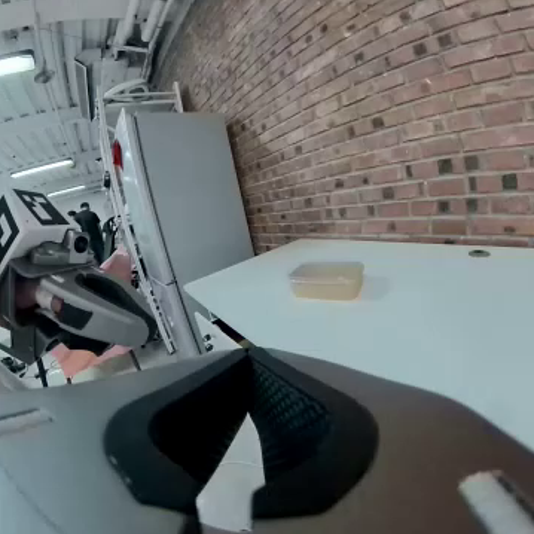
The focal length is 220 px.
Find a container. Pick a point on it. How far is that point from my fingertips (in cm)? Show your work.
Where the fingertips would meet: at (240, 346), depth ≈ 10.7 cm
Container: at (327, 283), depth ≈ 44.4 cm
Forward = object depth − fingertip depth = 44.4 − 10.7 = 33.7 cm
Right of the fingertips ≈ 15.7 cm
Down from the fingertips ≈ 3.5 cm
Distance = √(forward² + right² + down²) = √(33.7² + 15.7² + 3.5²) = 37.3 cm
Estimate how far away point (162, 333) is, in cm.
152.4
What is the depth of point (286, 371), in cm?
7.9
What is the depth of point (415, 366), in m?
0.23
